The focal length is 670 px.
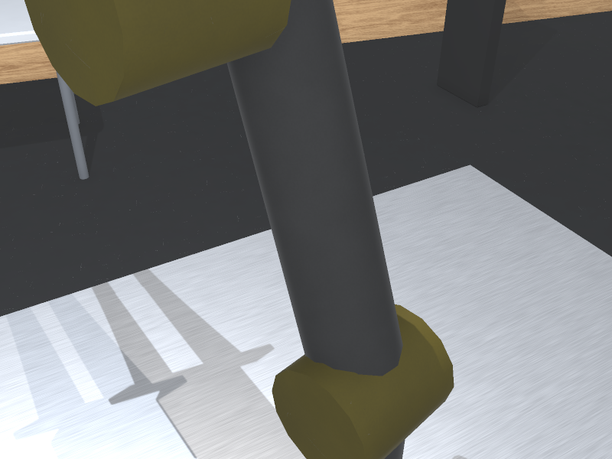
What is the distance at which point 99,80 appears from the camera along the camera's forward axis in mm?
215

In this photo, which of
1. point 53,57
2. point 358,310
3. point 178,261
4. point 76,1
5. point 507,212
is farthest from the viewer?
point 507,212

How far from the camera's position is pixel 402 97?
2.524 m

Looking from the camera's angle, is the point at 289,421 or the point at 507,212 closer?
the point at 289,421

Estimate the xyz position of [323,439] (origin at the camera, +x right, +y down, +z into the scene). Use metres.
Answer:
(0.009, 0.100, 0.321)

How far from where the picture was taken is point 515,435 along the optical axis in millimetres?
502

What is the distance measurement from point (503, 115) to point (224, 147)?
100.5 centimetres

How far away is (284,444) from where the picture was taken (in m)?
0.494

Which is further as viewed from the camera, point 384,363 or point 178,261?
point 178,261

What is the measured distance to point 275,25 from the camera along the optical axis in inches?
9.37

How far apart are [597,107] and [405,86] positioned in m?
0.704

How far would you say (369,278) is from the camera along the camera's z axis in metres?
0.298

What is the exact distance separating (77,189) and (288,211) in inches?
72.05

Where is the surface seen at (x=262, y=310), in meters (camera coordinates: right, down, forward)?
(-0.039, 0.073, 0.613)

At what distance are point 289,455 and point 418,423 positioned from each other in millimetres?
181

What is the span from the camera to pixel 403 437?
0.325m

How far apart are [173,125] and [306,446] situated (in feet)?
6.859

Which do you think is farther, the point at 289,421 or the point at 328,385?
the point at 289,421

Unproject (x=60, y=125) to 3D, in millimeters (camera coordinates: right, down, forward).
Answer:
(-847, -357, 2318)

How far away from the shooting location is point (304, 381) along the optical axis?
1.023 feet

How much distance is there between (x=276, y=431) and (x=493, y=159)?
1794mm

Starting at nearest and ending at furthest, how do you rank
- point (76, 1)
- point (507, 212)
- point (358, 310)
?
point (76, 1)
point (358, 310)
point (507, 212)

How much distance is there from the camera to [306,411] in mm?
323
